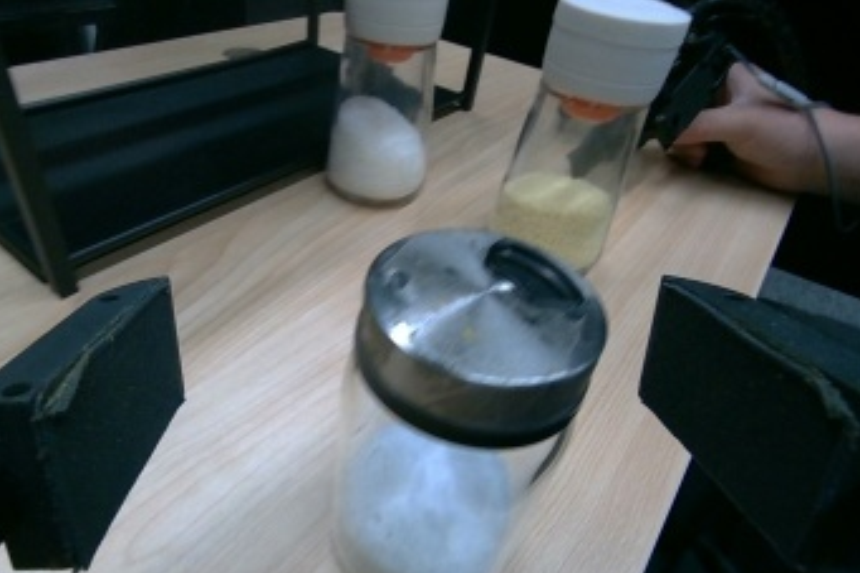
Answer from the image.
Can the hand, opened 4.4 in, get around the metal lid at (467,364)?
A) Yes
B) No

A

Which has the larger depth value, the black shelf rack or the metal lid at (467,364)?
A) the metal lid
B) the black shelf rack

B

Could you tell me how far apart the black shelf rack at (76,172) and the white lid at (614,41) really are?
A) 25.9 in
B) 13.6 in

B

